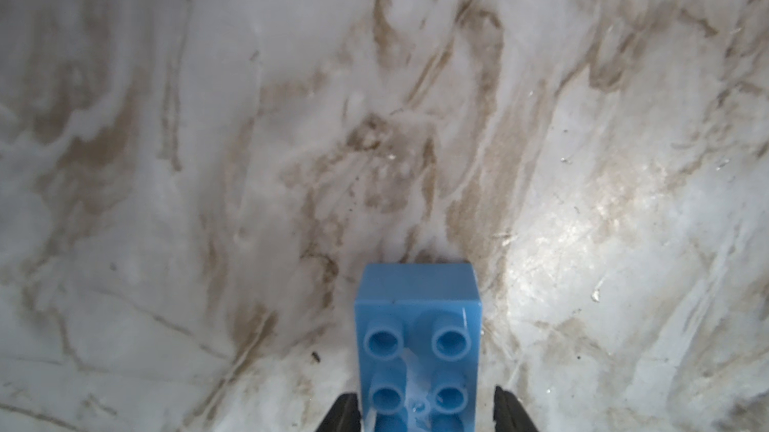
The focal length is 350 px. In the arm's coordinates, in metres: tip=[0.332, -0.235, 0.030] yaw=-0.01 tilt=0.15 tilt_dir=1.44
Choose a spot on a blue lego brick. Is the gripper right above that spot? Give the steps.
Blue lego brick: at (419, 306)
Where the gripper would land: (429, 409)
Gap right in the picture ~ -0.002 m
Gap up in the picture ~ 0.031 m
Picture right, in the arm's axes = (cos(yaw), sin(yaw)) = (cos(-0.01), sin(-0.01)) = (1.000, -0.010)
Picture up, in the arm's axes = (-sin(yaw), cos(yaw)) = (0.010, 1.000)
Move = gap right * picture right + gap up * picture up = -0.002 * (1.000, -0.010) + 0.031 * (0.010, 1.000) = (-0.002, 0.031) m
New position = tip + move = (0.332, -0.235) + (-0.002, 0.031) = (0.330, -0.204) m
Distance to move = sqrt((-0.002)**2 + 0.031**2) = 0.031 m
Lined up (within 0.02 m)? 0.031 >= 0.02, so no
